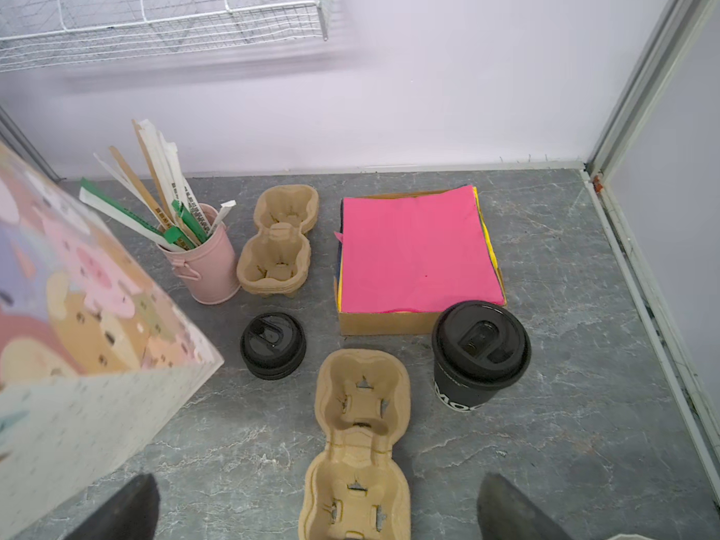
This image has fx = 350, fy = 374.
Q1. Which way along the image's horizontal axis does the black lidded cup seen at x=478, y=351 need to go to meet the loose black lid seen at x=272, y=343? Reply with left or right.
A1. left

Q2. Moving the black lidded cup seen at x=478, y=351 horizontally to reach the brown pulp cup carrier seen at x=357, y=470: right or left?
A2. left

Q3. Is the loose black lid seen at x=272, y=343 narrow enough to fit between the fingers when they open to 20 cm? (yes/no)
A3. Yes.

